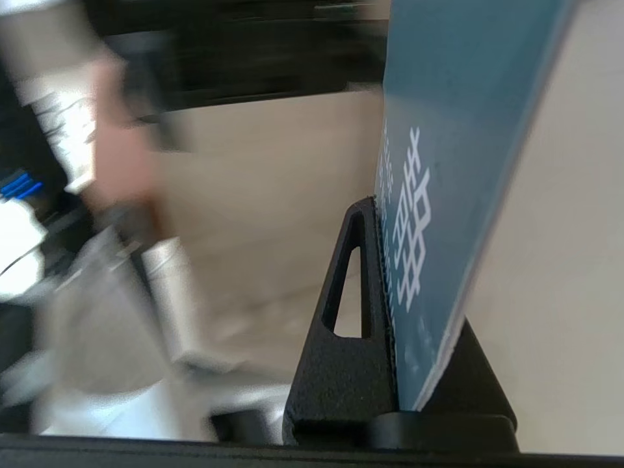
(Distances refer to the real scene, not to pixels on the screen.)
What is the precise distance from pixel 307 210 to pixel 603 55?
0.666 metres

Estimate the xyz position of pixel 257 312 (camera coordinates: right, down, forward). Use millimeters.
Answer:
(-151, 217, 1161)

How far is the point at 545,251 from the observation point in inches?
17.84

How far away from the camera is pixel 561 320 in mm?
455

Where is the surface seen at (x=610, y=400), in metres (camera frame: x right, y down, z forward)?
(0.322, 0.180, 0.427)

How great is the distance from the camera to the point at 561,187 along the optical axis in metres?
0.410

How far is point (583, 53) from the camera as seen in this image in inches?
13.82

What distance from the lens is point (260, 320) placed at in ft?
3.756

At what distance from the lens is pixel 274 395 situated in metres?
0.763

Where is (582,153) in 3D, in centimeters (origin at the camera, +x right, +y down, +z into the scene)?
(25.6, -7.7, 37.7)

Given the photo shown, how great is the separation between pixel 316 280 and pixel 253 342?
0.235m

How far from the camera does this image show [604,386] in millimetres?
429

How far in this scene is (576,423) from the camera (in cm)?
48.4

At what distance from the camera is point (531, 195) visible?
454mm
